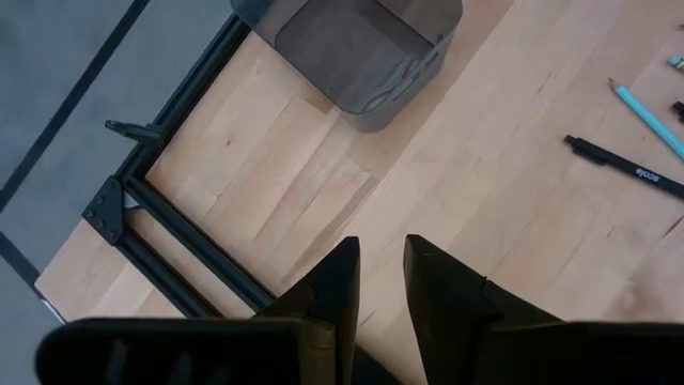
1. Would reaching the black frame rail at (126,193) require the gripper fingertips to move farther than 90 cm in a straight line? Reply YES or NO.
NO.
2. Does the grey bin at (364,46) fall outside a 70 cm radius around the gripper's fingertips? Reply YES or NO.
NO.
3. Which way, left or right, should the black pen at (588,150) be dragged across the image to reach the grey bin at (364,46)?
Left.
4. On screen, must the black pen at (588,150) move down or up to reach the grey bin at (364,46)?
Up.
